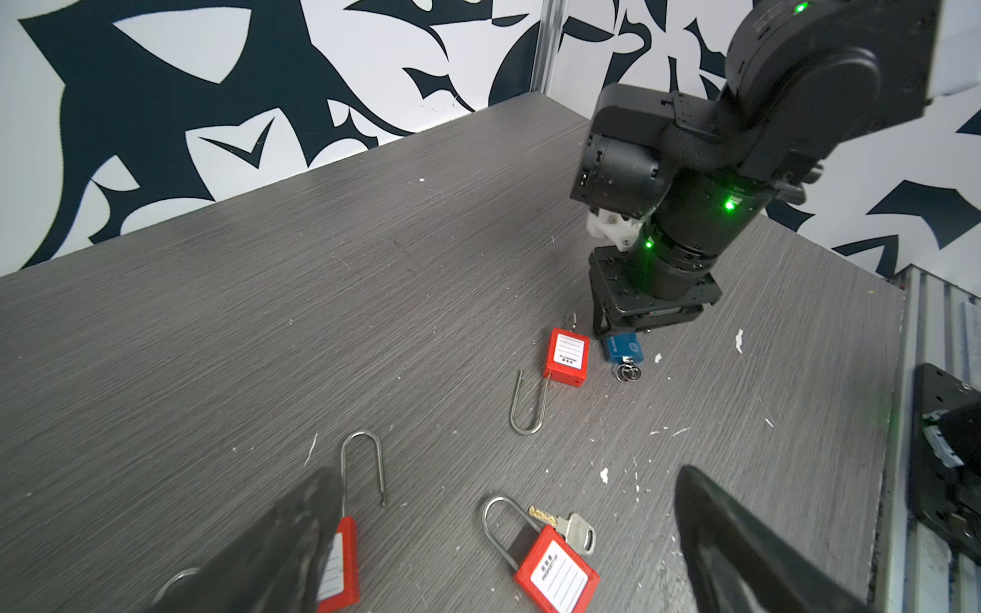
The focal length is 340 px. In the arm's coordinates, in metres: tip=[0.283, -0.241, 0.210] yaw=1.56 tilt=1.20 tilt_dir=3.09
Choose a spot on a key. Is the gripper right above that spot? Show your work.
Key: pixel (570, 524)
Going straight down, the gripper lands at: (471, 572)
Error right in the image ~ 0.076 m
Error up in the image ~ 0.028 m
Image right, in the arm's axes = (cos(yaw), sin(yaw)) = (cos(1.56), sin(1.56)) = (0.011, 1.000)
Image up, in the arm's axes = (-sin(yaw), cos(yaw)) = (-1.000, 0.011)
Move = error right * image right + error up * image up = 0.076 * (0.011, 1.000) + 0.028 * (-1.000, 0.011) = (-0.027, 0.076) m
Goal = tip + move = (0.283, -0.241) + (-0.027, 0.076) = (0.256, -0.165) m
Length of the move = sqrt((-0.027)**2 + 0.076**2) = 0.081 m
Lined up (within 0.02 m)? 0.081 >= 0.02, so no
